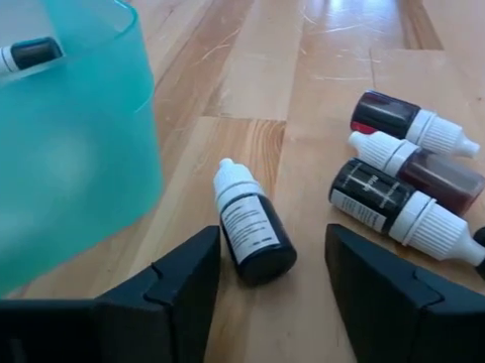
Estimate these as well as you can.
Query: Would pushing the small food coloring bottle at (388, 115) to the left, as seen from the camera, move it toward the dark bottle at (260, 246)?
Result: Yes.
Query: If the photo is rotated 180 degrees, on which side of the small food coloring bottle at (388, 115) does the dark bottle at (260, 246) appear, right or left?
Result: Right.
